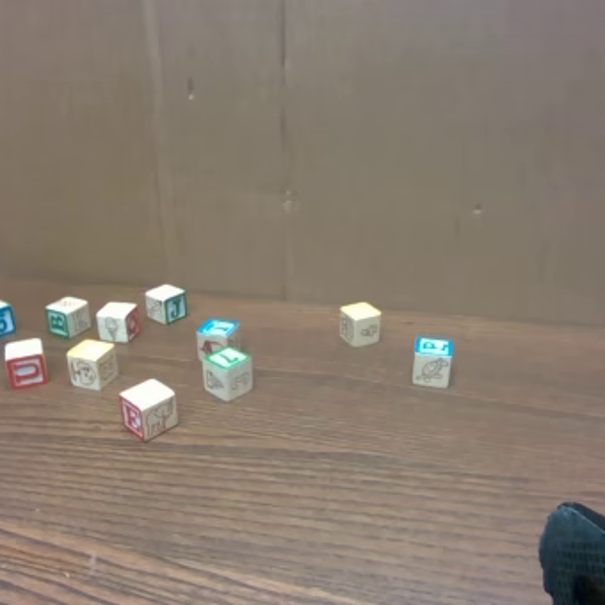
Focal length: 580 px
From the tips of the fingers, how far is it to the red-marked white cube at 25,358, in inches?
Answer: About 17.3 inches straight-line.
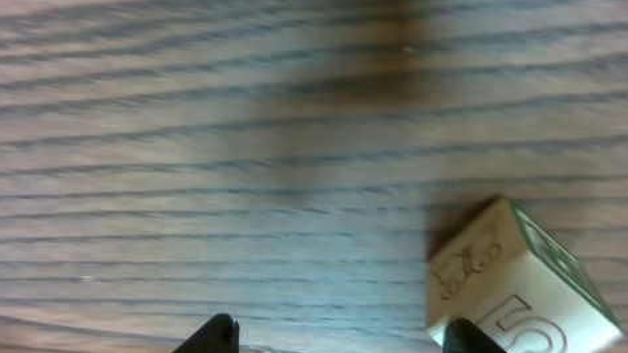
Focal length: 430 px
From the tips of the fingers, how far is it to the wooden block at 507,282, in inches?
Answer: About 1.4 inches straight-line.
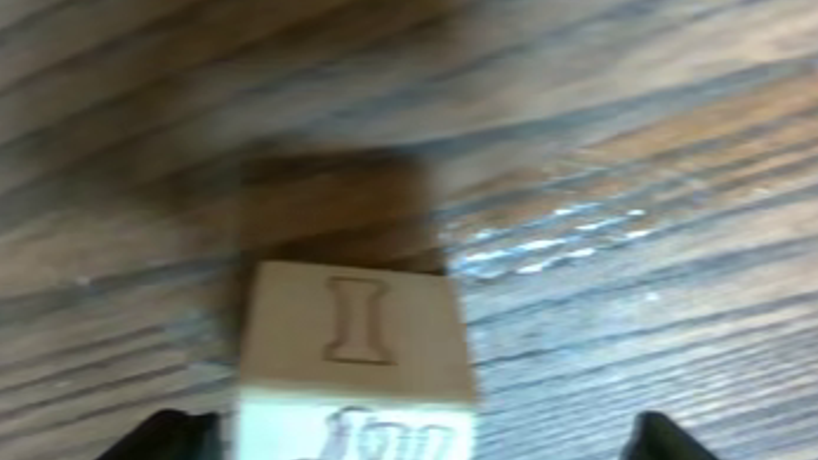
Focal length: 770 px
From the tips of the fingers, how far is it to the lettered cube, in inches?
Answer: About 0.4 inches straight-line.
